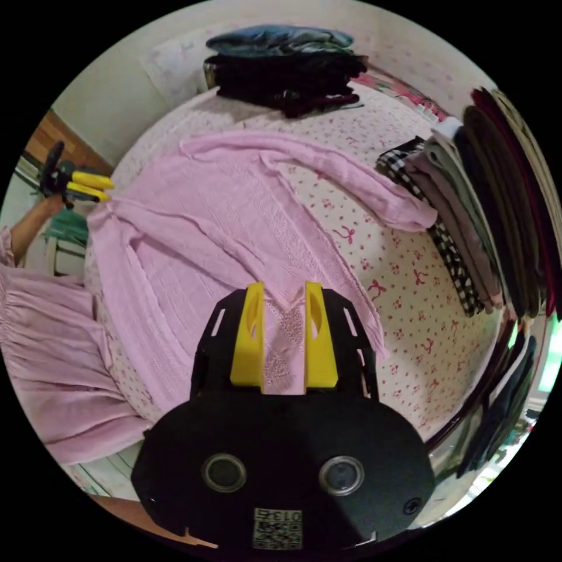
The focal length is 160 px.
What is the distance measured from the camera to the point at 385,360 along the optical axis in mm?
215

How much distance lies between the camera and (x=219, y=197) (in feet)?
0.836

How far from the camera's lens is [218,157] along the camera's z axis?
26.9 centimetres

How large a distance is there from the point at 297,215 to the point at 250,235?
7.9 centimetres

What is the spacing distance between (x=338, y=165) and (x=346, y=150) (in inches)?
2.60

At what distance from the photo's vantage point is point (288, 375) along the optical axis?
215 millimetres

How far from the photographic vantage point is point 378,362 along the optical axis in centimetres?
21.5

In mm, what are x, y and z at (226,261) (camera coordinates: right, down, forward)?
(-83, -35, 236)

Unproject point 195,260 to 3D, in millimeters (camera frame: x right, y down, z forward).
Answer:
(-135, -38, 236)

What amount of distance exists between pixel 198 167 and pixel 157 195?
0.109 m

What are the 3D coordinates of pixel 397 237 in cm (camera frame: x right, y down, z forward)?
(19.9, -8.1, 23.7)

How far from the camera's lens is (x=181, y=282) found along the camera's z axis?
0.231 m

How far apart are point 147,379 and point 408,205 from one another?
1.768 ft

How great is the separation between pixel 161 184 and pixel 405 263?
516 mm

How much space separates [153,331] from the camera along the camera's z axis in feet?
0.676

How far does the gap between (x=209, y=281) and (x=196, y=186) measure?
0.198 m

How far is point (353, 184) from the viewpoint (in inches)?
9.45

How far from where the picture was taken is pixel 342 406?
4.5 cm
